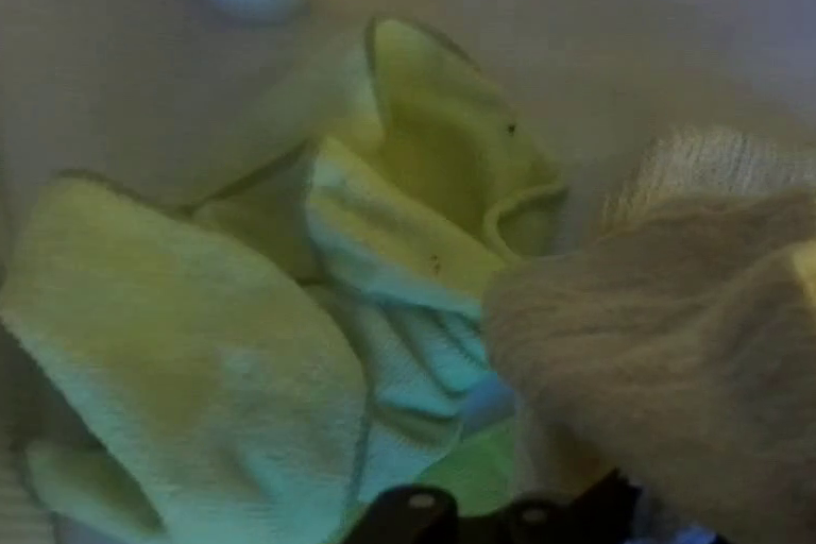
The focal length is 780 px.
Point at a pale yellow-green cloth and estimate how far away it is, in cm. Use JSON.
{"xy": [247, 330], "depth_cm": 26.2}
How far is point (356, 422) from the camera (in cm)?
26.8
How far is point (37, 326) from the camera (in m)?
0.24
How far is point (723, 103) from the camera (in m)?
0.34
